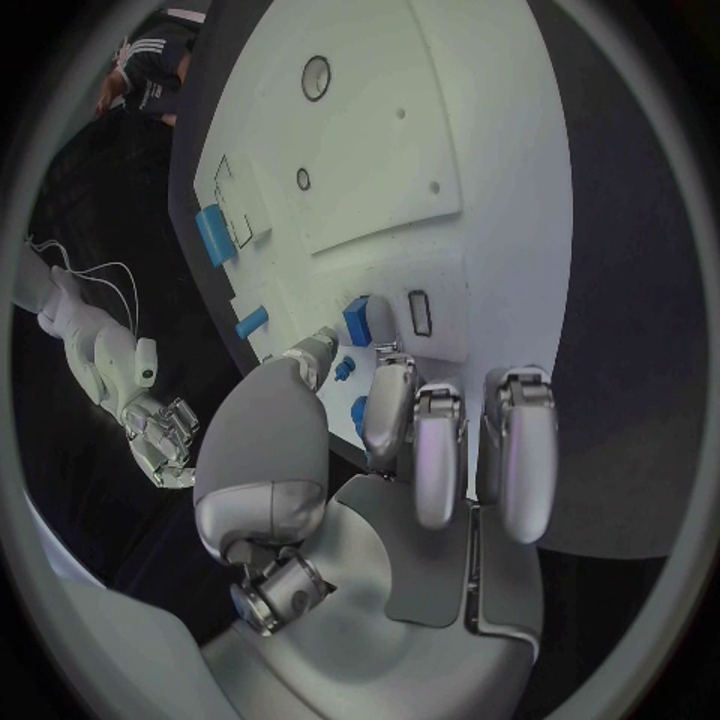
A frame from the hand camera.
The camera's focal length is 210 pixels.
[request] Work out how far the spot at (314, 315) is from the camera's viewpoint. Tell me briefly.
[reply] 18.2 cm from the camera.
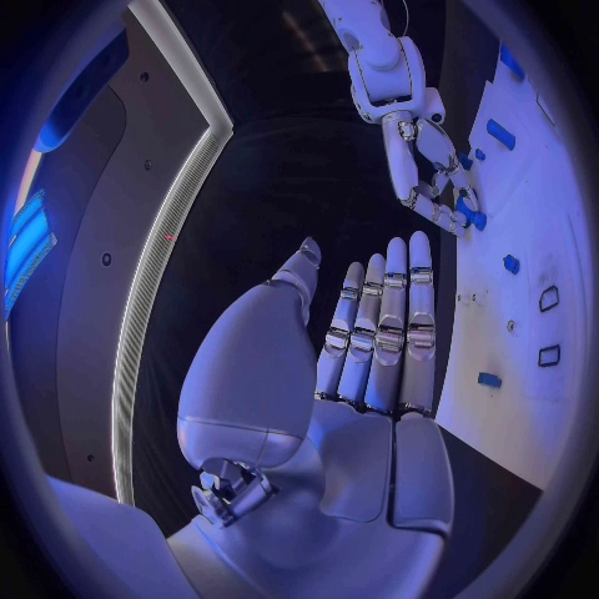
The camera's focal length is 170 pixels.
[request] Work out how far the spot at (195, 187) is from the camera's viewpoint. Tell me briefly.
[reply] 109.9 cm from the camera.
